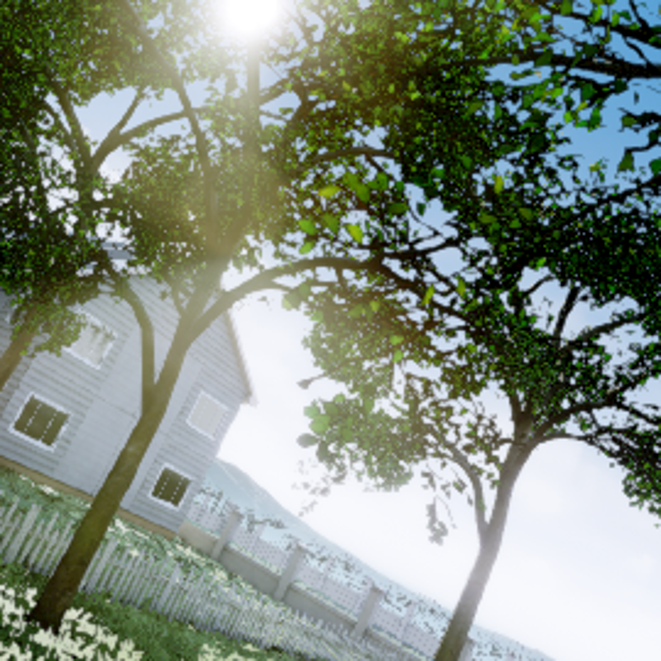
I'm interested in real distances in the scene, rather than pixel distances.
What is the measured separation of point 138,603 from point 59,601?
4874mm

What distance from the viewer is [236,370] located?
3140 centimetres

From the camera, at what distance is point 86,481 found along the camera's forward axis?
26571 millimetres

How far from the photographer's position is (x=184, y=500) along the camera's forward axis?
30763 millimetres

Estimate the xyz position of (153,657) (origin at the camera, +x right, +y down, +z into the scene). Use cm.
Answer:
(-279, 489, 1216)

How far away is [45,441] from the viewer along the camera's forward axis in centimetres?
2484

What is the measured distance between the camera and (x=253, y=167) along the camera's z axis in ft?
30.9

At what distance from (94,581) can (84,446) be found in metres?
12.8

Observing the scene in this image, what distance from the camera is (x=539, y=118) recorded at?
632 centimetres

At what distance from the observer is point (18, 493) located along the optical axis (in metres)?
20.8

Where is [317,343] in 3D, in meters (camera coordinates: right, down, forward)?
(-0.30, 0.16, 12.43)

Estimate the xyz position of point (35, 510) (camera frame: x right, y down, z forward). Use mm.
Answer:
(-4918, 2914, 12679)

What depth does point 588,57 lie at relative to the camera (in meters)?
5.35

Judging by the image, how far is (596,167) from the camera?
6.57m
